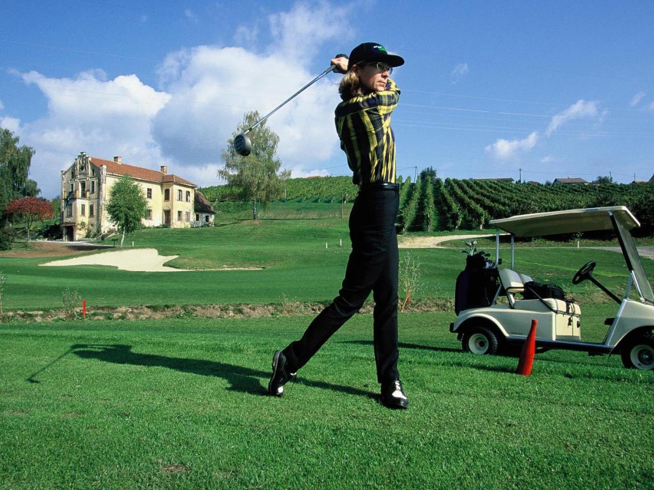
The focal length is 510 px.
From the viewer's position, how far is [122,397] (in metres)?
3.36

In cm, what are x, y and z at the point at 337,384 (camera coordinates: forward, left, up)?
(381, -8, -103)

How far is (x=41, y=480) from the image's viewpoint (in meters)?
2.18

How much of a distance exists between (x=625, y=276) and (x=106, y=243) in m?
53.0

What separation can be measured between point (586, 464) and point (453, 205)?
60.8m

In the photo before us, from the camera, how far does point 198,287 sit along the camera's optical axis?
888 inches

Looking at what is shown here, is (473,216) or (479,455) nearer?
(479,455)

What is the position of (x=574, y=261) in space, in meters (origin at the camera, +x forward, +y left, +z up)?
(31.00, -14.80, -1.00)

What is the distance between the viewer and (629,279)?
6.23 metres

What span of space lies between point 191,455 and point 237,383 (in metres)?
1.44

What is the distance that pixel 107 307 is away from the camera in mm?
15625

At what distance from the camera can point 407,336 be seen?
1100cm

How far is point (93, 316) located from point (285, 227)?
45.9m

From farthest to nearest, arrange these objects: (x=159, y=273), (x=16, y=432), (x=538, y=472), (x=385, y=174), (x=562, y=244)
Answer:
(x=562, y=244), (x=159, y=273), (x=385, y=174), (x=16, y=432), (x=538, y=472)

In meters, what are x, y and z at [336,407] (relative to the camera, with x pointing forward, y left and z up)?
(3.16, -0.06, -1.00)

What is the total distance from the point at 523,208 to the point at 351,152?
50.7 metres

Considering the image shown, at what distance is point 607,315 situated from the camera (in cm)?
1444

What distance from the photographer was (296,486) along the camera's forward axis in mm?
2134

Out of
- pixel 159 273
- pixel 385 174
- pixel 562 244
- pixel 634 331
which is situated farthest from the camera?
pixel 562 244

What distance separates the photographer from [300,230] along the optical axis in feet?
192

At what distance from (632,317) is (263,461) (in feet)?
18.1

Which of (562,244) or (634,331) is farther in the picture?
(562,244)

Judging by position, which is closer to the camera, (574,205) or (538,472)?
(538,472)
